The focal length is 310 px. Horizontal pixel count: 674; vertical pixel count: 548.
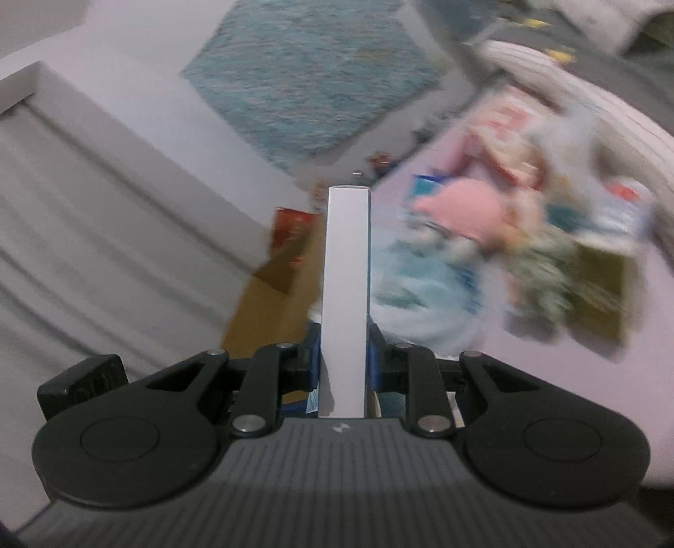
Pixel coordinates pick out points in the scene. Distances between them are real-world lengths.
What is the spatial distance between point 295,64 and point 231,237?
1110mm

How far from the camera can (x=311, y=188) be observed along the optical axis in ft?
7.07

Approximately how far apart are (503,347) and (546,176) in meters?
0.19

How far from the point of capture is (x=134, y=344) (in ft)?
4.01

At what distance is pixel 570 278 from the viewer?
17.8 cm

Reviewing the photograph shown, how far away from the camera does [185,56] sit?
61.32 inches

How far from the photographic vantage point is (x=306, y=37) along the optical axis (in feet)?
4.83

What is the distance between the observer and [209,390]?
2.69 inches

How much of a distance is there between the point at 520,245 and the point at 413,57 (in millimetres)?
1690

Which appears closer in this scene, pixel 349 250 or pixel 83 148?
pixel 349 250

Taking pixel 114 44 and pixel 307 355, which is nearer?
pixel 307 355

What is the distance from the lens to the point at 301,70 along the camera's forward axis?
5.288 feet

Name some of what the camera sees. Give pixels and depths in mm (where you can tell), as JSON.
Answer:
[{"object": "bedsheet", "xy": [604, 376]}, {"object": "box", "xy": [345, 295], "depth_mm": 119}]

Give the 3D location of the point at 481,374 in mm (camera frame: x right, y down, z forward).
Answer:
(37, 31, 74)

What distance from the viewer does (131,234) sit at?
1436 millimetres

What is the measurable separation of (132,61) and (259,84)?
0.99m

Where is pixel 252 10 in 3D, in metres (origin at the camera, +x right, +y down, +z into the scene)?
(-0.523, -1.448, 1.361)

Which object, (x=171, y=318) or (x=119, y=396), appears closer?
(x=119, y=396)
